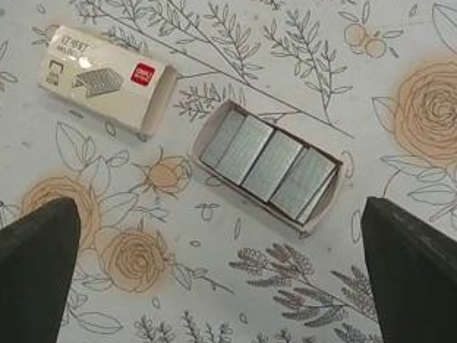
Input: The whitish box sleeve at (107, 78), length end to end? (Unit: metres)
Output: 0.056 m.
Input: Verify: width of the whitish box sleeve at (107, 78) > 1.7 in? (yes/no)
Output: No.
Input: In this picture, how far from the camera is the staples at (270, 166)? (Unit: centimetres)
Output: 22.7 cm.
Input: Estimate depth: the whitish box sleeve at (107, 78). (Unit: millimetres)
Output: 241 mm.
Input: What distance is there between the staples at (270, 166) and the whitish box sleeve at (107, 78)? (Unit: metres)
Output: 0.077 m.
